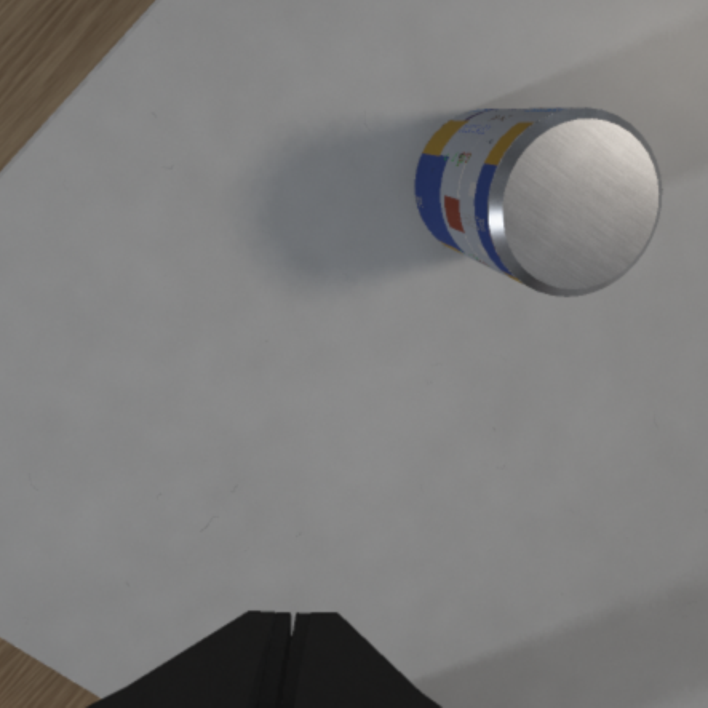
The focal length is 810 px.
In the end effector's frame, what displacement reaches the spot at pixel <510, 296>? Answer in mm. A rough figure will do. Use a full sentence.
Along the gripper's own axes, the spot at pixel <510, 296> is offset from the fingertips by 89 mm to the right, 6 mm up and 319 mm forward.

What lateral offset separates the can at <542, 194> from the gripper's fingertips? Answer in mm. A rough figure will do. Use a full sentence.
The left/right displacement of the can at <542, 194> relative to the tool tip is 78 mm to the right.

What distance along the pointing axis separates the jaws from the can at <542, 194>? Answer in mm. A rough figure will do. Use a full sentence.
In the gripper's forward direction, the gap from the tips to the can at <542, 194> measures 199 mm.

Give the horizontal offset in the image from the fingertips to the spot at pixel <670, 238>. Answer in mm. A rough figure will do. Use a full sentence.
I need to move sideways to line up with the spot at pixel <670, 238>, and the move is 180 mm to the right.

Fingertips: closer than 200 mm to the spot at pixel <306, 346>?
Nope.

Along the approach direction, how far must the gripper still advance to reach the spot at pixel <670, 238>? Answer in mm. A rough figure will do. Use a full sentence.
Measured along the approach axis, the fingertips are short of the spot at pixel <670, 238> by 338 mm.

